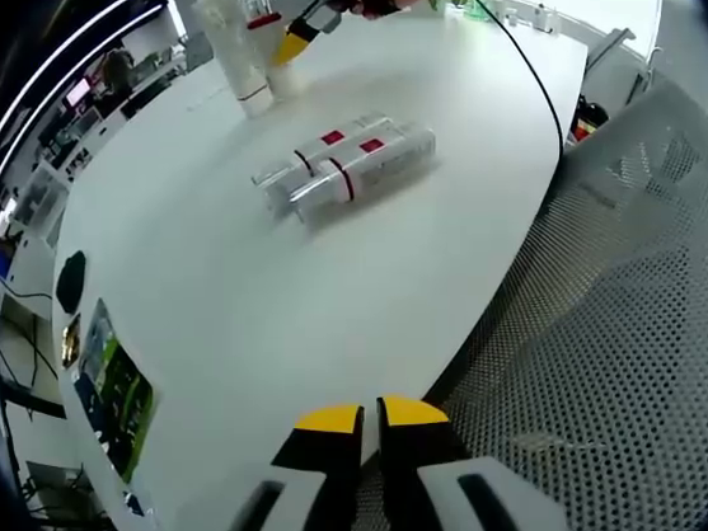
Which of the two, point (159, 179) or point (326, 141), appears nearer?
point (326, 141)

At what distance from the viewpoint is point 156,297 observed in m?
0.188

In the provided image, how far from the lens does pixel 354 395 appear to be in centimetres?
13.4

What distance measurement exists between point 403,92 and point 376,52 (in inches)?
8.36

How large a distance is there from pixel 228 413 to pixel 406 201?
190mm

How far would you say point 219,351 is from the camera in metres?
0.157

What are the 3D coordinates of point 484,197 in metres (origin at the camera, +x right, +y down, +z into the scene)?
(0.099, -0.053, 0.183)

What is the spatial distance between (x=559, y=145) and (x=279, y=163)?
0.920 feet

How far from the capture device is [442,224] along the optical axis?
0.581 feet

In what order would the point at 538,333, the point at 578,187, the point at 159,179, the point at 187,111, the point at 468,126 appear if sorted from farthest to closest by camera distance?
the point at 187,111
the point at 159,179
the point at 468,126
the point at 578,187
the point at 538,333

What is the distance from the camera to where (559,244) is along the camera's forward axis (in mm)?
151

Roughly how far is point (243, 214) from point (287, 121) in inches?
5.66

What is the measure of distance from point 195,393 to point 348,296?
12.7 centimetres

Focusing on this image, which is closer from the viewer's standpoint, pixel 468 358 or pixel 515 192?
pixel 468 358

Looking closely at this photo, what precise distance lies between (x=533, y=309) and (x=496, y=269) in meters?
0.035

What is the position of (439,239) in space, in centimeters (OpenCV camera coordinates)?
(5.6, -1.8, 17.2)

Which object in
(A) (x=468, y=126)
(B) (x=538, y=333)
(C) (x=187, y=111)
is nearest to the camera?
(B) (x=538, y=333)

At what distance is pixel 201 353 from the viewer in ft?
0.518

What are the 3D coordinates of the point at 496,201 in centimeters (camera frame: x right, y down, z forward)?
(10.8, -5.0, 18.0)

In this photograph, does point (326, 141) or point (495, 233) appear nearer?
point (495, 233)

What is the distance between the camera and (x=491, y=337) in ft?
0.457

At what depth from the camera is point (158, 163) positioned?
1.027 ft

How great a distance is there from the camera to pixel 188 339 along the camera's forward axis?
16.4 centimetres
